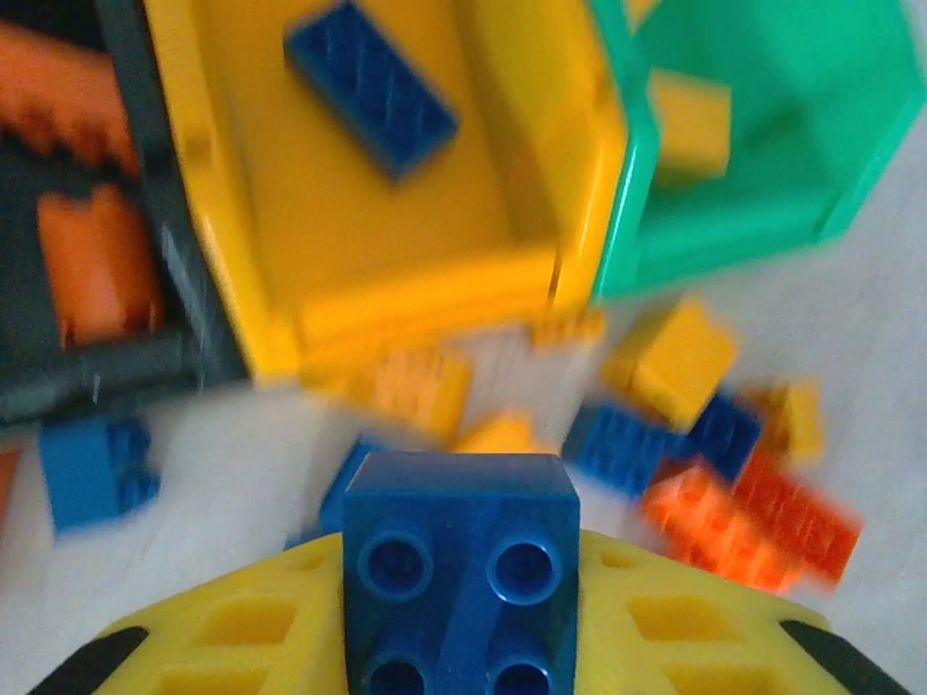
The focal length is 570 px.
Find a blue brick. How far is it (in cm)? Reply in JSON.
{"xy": [461, 542], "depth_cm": 7.3}
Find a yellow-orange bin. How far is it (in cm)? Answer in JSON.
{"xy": [342, 264], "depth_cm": 21.8}
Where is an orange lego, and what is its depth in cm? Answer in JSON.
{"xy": [102, 268], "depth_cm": 17.4}
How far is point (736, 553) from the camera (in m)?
0.225
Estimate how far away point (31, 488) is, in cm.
19.4
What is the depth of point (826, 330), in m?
0.271
